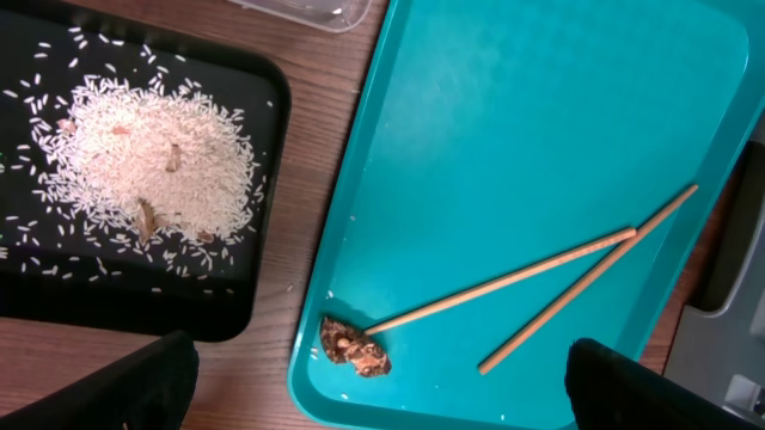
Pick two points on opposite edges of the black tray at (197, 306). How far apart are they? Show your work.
True span ≈ 19.9 cm
Opposite edges: (111, 329), (148, 27)
Span in the image = √((148 - 111)² + (329 - 27)²) = 304 px
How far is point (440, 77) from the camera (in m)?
0.274
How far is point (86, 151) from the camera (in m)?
0.247
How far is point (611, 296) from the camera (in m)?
0.344
